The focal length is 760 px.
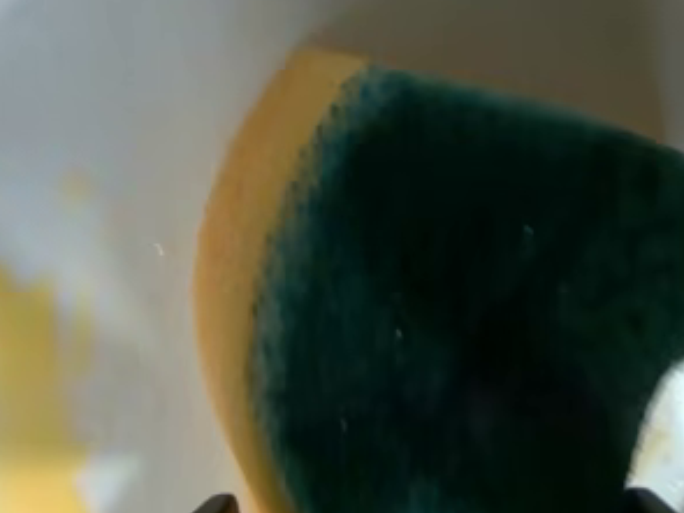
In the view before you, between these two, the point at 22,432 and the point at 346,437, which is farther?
the point at 22,432

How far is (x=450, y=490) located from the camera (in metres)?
0.086

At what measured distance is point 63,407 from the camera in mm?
107

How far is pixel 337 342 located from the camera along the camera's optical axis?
0.079m

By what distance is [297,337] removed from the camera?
0.078 m

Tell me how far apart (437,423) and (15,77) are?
6.2 cm

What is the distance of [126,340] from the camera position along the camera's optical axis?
107 mm

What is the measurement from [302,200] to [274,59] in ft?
0.109

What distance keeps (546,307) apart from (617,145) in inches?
0.76

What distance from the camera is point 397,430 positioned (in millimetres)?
83

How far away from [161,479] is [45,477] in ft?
0.052

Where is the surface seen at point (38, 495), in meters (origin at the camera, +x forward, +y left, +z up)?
(0.110, 0.042, -0.033)

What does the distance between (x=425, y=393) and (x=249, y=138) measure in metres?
0.041

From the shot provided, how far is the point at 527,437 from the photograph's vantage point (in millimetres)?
86

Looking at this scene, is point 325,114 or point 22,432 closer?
point 325,114

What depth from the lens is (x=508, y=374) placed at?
8.3 centimetres

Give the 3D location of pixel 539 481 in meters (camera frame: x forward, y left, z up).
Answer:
(0.088, -0.024, -0.027)

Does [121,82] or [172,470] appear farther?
[172,470]

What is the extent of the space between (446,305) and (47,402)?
59mm

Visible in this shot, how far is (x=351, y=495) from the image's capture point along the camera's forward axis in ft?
0.275

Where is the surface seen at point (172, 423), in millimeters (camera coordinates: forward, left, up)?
(114, 24, -25)
